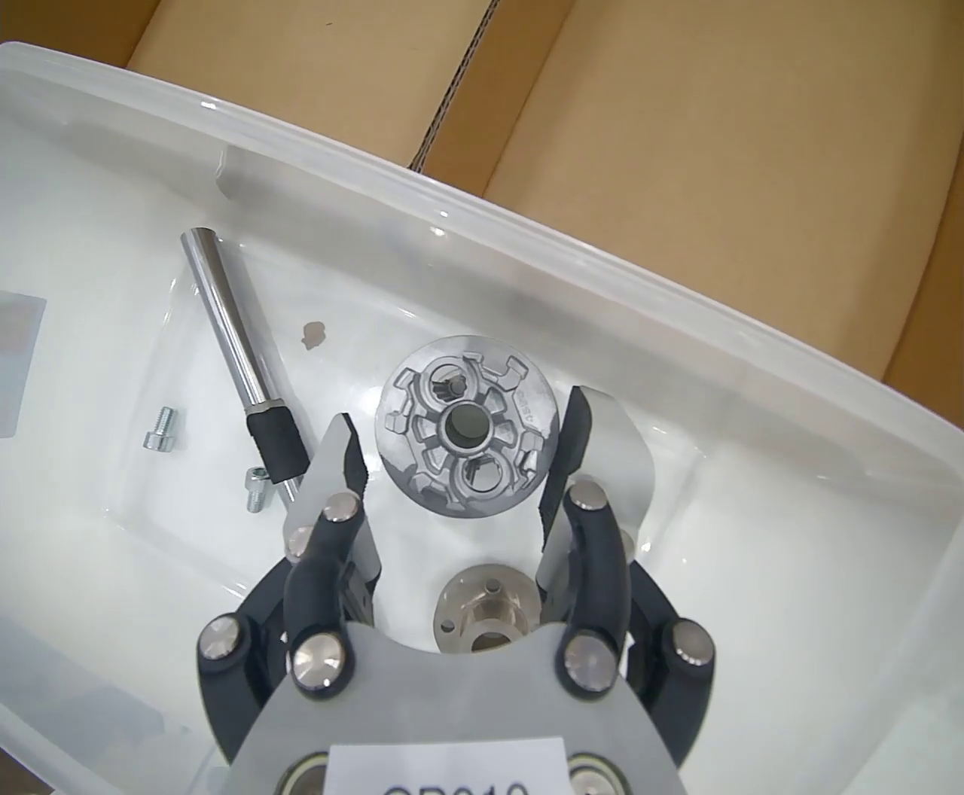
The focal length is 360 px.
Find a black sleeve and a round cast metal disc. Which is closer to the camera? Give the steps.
Black sleeve: at (276, 443), depth ≈ 16.4 cm
Round cast metal disc: at (422, 469), depth ≈ 10.8 cm
Depths: 10.8 < 16.4
Answer: round cast metal disc
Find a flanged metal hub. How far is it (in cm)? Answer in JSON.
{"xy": [489, 601], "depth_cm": 16.7}
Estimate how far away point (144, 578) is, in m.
0.19
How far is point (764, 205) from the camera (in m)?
0.17
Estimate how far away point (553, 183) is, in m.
0.17
